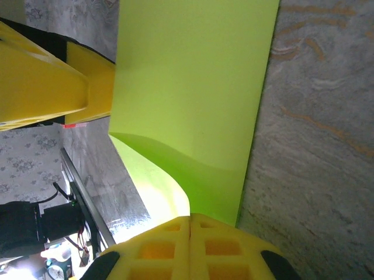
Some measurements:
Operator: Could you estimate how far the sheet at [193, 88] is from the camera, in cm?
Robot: 10.9 cm
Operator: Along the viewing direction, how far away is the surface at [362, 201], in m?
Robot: 0.060 m
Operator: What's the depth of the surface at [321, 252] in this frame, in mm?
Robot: 71 mm
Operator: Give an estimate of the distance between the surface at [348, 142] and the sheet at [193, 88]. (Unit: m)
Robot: 0.068 m
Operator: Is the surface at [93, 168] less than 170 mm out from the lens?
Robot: no
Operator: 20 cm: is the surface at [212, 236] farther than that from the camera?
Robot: no
